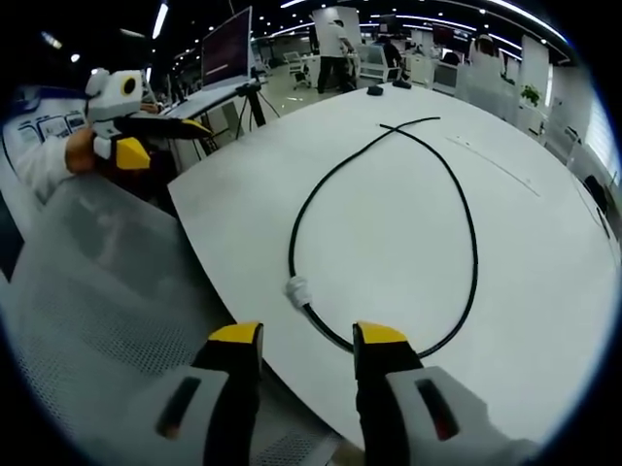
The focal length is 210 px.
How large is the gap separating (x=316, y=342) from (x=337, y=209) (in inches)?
7.04

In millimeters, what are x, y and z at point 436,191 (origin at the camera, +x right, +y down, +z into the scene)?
(202, -70, 281)

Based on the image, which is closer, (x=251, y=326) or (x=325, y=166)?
(x=251, y=326)

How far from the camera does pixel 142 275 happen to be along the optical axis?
188 mm

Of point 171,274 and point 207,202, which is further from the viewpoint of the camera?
point 207,202

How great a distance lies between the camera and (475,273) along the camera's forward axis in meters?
0.19

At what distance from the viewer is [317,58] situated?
278.5cm

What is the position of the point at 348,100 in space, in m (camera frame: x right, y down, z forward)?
(0.133, -0.479, 0.608)

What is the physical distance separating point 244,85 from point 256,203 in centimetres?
35.2

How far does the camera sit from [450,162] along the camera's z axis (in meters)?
0.32

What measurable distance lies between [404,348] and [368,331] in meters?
0.02

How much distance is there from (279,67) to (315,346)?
6.43 meters

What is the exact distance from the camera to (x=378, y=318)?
0.613 feet

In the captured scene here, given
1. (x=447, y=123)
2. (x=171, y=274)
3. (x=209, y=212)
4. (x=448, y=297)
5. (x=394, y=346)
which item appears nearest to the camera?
(x=394, y=346)

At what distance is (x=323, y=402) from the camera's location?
0.469ft

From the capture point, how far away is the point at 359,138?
41.0cm

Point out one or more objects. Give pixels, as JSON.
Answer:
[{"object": "cable gland", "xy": [296, 290]}]

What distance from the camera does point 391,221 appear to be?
259mm
